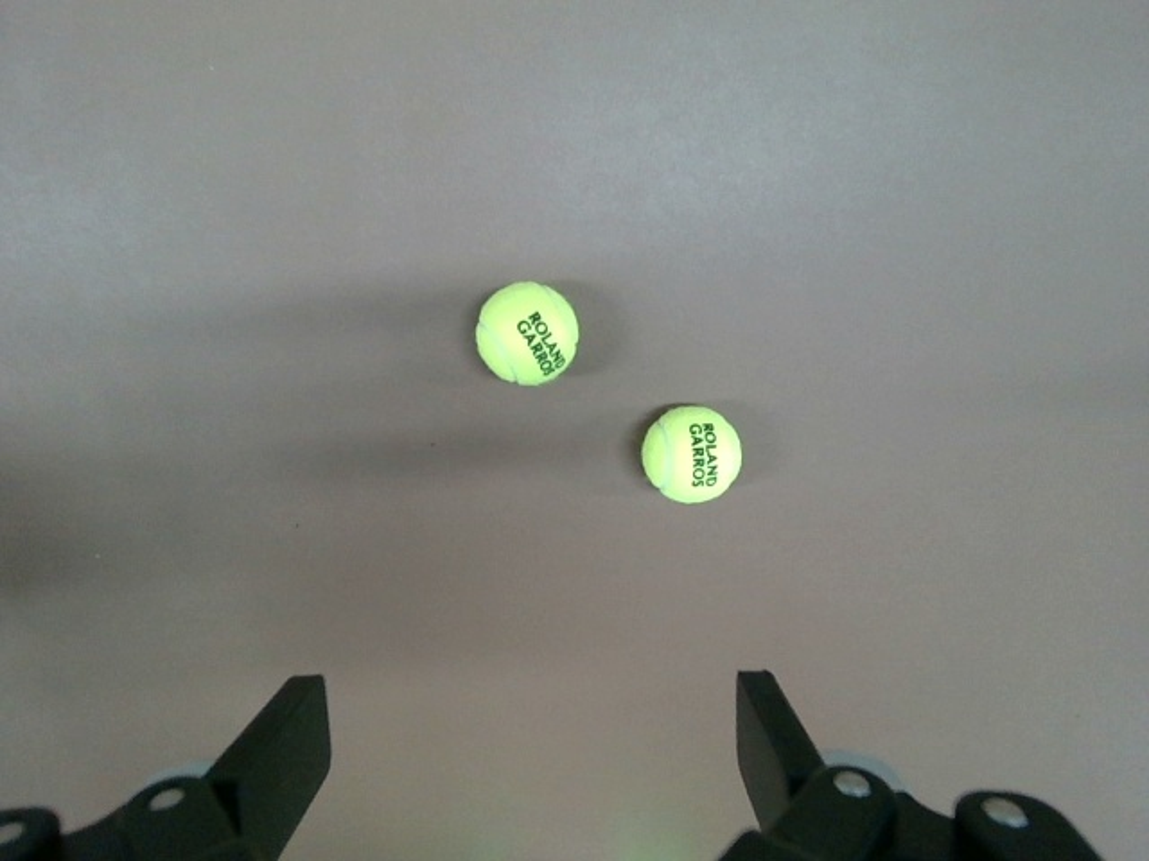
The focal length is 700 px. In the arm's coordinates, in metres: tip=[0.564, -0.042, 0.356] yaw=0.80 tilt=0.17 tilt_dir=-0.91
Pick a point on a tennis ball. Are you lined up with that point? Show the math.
Tennis ball: at (528, 327)
Where the gripper would land: (570, 376)
Offset right in the image: about -0.024 m
Offset up in the image: about 0.045 m
Image right, in the arm's axes = (cos(yaw), sin(yaw)) = (cos(0.80), sin(0.80)) = (0.697, 0.717)
Image up, in the arm's axes = (-sin(yaw), cos(yaw)) = (-0.717, 0.697)
Move = offset right * image right + offset up * image up = -0.024 * (0.697, 0.717) + 0.045 * (-0.717, 0.697) = (-0.049, 0.014) m
New position = tip + move = (0.564, -0.042) + (-0.049, 0.014) = (0.515, -0.028) m
Distance to move = sqrt((-0.049)^2 + 0.014^2) = 0.051 m
Lined up (within 0.02 m)? 0.051 >= 0.02, so no
